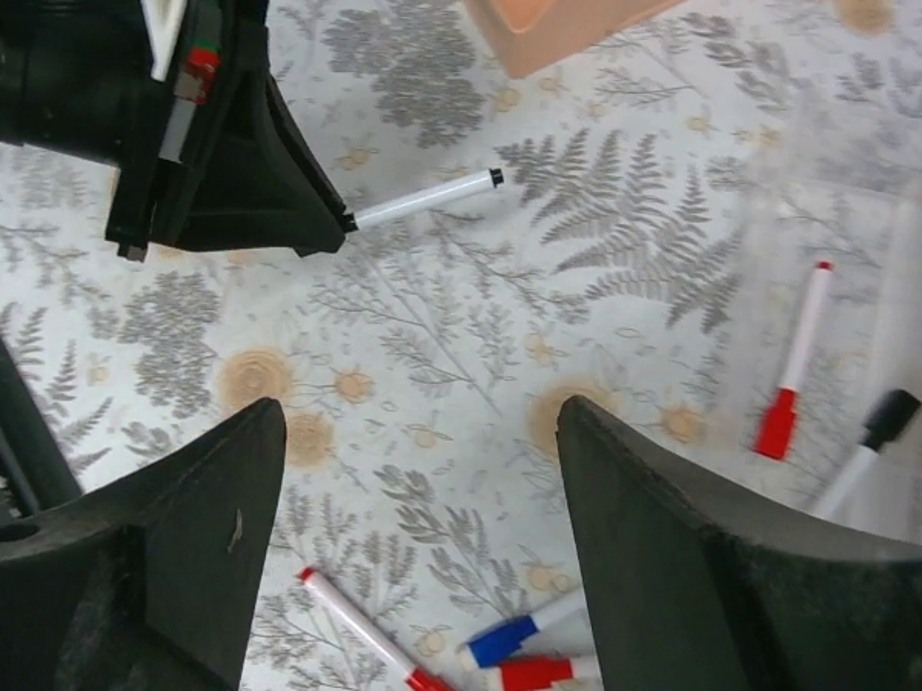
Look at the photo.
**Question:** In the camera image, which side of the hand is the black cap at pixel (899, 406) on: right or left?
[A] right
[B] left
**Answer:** A

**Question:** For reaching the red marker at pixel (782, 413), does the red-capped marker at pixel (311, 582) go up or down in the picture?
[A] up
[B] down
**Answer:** A

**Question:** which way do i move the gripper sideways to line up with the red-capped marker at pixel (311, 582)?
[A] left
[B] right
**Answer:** A

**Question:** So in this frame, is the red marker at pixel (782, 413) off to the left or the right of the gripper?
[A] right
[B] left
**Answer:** A

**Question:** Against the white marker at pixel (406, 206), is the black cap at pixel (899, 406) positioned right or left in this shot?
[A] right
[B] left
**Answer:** A

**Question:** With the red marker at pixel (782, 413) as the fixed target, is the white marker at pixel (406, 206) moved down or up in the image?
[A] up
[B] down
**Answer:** B

